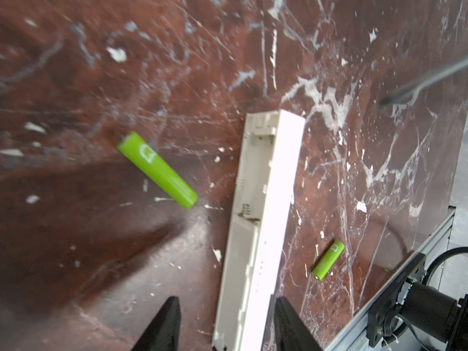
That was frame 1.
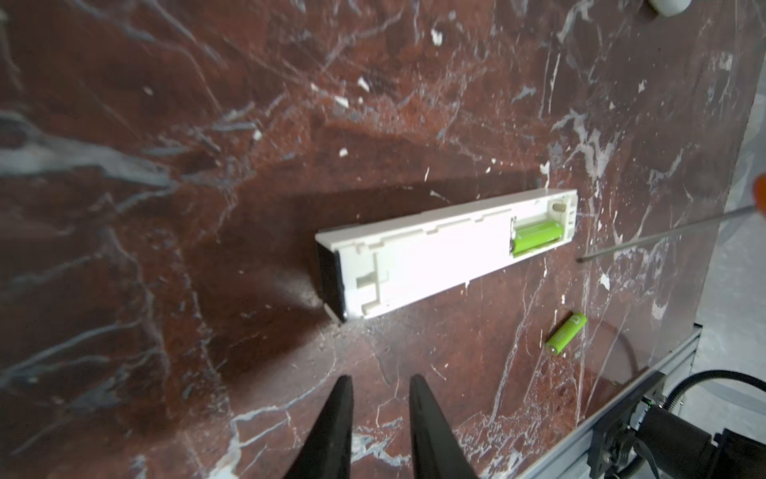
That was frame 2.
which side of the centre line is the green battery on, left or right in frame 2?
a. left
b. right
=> b
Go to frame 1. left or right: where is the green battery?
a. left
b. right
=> a
